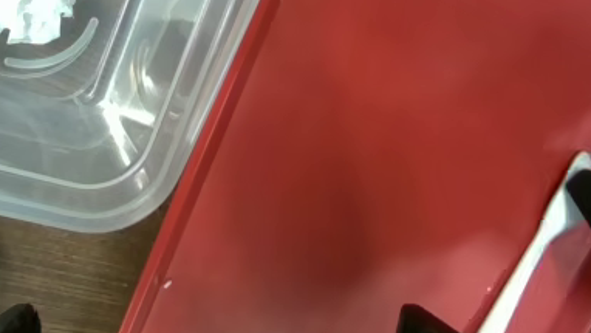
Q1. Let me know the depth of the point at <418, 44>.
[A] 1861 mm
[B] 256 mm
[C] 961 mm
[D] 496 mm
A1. B

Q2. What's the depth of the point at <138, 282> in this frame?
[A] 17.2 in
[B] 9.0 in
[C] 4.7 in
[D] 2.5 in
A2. B

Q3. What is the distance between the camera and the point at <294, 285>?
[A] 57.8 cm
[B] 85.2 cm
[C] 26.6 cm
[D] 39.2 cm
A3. C

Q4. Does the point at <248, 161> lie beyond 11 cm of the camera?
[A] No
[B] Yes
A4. B

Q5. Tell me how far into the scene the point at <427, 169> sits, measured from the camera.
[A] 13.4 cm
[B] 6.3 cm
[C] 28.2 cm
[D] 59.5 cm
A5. C

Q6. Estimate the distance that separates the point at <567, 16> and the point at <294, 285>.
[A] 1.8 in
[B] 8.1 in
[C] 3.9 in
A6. B

